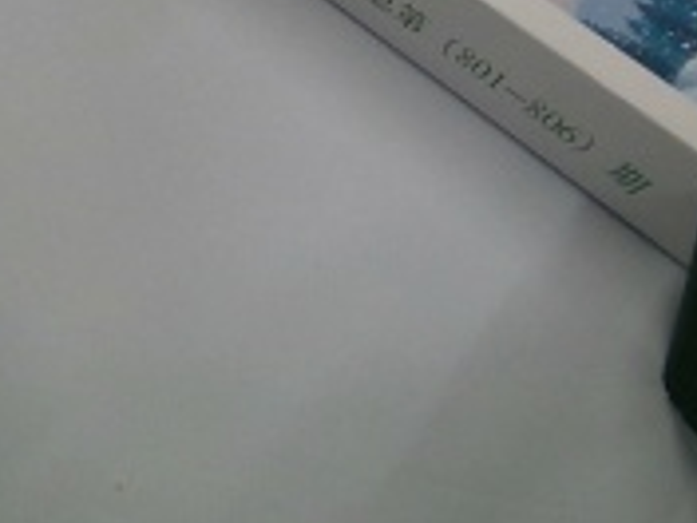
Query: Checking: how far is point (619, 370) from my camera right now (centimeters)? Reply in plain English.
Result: Looking through the camera, point (619, 370) is about 10.5cm away.
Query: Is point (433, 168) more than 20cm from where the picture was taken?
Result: No
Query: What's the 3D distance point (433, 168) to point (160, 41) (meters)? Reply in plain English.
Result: The segment joining point (433, 168) and point (160, 41) has a length of 0.039m.
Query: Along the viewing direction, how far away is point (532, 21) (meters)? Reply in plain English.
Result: The distance between the lens and point (532, 21) is 0.098m.
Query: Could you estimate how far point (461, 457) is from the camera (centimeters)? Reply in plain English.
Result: Seen from the camera, point (461, 457) lies at a depth of 9.8cm.
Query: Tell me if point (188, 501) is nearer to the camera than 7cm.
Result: No
